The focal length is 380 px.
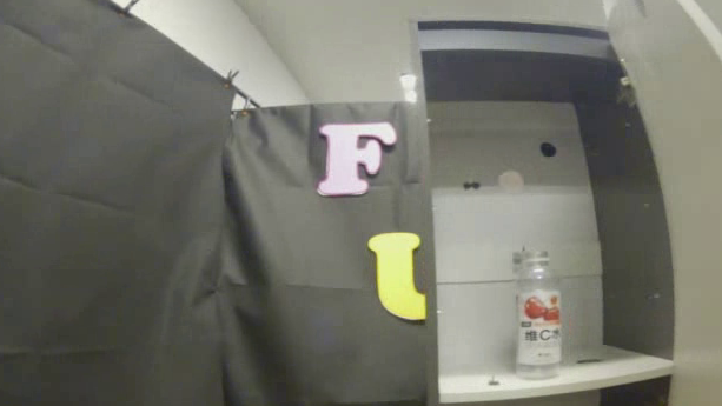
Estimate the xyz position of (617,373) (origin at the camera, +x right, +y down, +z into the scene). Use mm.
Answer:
(378, 272, 403)

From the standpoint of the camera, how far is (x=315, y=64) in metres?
3.31

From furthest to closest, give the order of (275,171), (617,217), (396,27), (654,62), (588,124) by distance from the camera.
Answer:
(396,27) > (275,171) > (588,124) > (617,217) > (654,62)

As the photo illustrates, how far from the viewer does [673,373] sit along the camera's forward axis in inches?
13.91

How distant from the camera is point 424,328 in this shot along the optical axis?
3.753ft

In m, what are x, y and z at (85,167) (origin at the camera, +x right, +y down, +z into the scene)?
(-0.729, -0.132, 0.802)

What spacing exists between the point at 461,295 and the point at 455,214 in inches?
7.89

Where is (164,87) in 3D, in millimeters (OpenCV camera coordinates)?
(-691, -481, 1148)

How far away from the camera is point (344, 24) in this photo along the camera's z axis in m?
2.76

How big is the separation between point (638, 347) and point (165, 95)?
1.54m

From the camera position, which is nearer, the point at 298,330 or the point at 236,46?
the point at 298,330

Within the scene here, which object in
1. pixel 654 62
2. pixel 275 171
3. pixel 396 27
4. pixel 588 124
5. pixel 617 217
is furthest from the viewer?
pixel 396 27

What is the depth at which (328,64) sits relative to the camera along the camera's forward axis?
3319 millimetres

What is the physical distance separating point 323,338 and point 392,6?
104.31 inches

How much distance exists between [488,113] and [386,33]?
243.6cm

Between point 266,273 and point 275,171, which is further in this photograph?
point 275,171

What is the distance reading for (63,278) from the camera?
2.213 feet

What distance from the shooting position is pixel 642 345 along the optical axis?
0.48 meters

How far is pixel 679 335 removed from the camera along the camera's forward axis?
14.33 inches

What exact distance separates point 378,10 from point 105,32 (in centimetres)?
223.5

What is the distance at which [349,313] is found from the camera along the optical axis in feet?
3.91

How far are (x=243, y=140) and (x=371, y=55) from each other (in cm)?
214.2

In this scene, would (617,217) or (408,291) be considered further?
(408,291)
